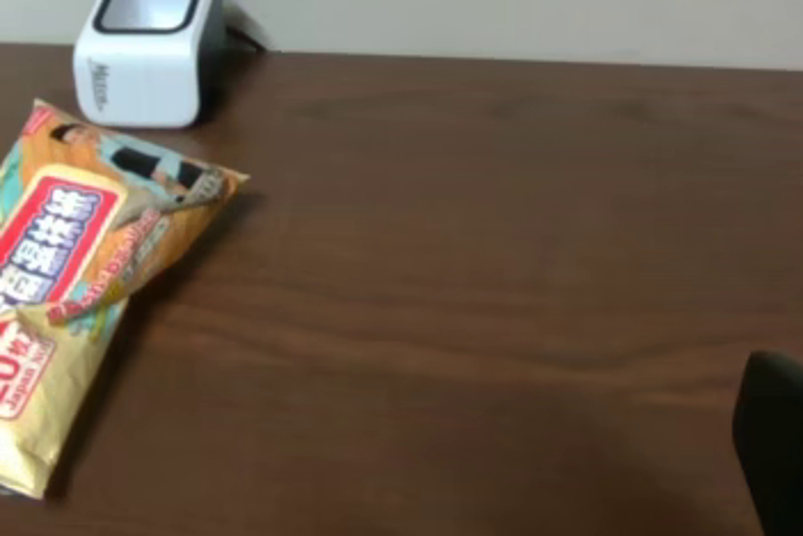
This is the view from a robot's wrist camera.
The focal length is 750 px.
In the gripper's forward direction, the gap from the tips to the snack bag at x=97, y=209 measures 0.230 m.
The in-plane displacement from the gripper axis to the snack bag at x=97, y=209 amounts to 0.114 m to the left and 0.090 m down.
